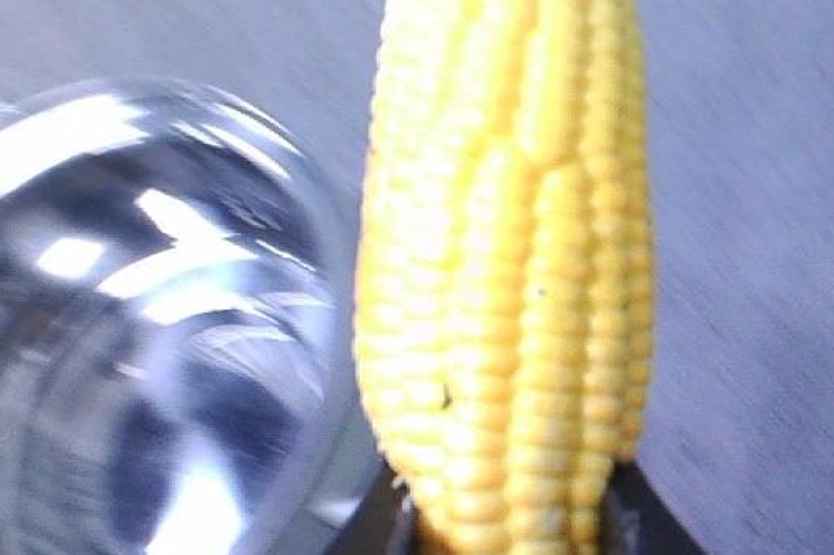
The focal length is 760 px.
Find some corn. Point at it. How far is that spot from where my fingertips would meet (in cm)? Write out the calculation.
Where the fingertips would meet: at (489, 499), depth ≈ 11.7 cm
Corn: at (504, 319), depth ≈ 9.6 cm
Ahead = object depth - fingertip depth = 9.6 - 11.7 = -2.1 cm
Right of the fingertips ≈ 0.2 cm
Down from the fingertips ≈ -2.8 cm
Distance = √(ahead² + right² + down²) = √((-2.1)² + 0.2² + (-2.8)²) = 3.5 cm
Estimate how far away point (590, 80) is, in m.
0.11
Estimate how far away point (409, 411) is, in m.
0.10
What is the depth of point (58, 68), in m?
0.57
